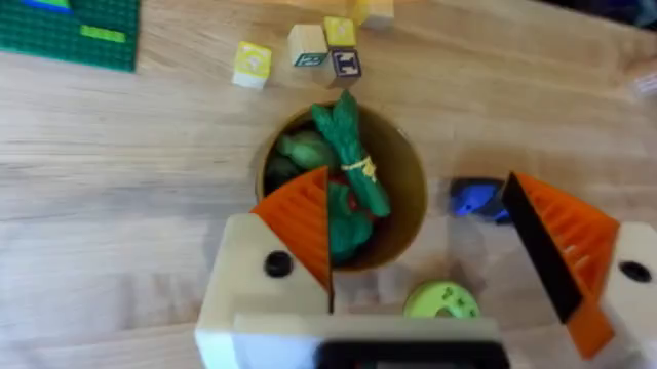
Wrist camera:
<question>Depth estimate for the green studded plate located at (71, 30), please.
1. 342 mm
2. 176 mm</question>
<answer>1. 342 mm</answer>
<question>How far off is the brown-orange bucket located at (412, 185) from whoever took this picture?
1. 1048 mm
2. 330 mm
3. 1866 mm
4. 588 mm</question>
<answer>2. 330 mm</answer>
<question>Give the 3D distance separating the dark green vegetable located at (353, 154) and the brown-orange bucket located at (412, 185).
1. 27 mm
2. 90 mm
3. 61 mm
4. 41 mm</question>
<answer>3. 61 mm</answer>
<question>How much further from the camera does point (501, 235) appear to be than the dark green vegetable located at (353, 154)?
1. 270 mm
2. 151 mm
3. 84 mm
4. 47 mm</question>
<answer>2. 151 mm</answer>
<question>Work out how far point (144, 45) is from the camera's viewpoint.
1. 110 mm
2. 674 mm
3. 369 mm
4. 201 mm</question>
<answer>3. 369 mm</answer>
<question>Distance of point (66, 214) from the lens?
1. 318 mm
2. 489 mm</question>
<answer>1. 318 mm</answer>
